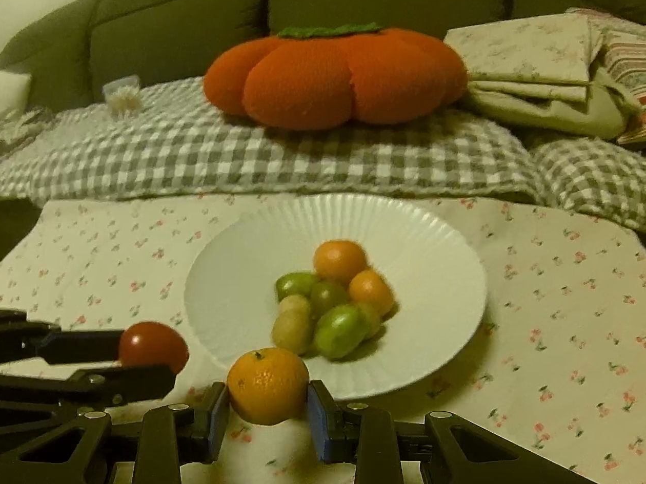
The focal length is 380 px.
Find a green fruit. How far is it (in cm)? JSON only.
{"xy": [340, 331], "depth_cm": 21.1}
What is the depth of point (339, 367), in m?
0.22
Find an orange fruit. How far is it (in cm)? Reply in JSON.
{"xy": [266, 382], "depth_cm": 13.3}
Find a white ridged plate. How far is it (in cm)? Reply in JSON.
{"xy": [435, 273], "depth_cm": 26.1}
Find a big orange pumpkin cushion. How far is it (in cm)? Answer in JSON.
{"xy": [386, 77], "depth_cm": 34.6}
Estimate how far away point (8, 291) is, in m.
0.38
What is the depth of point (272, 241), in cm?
32.0
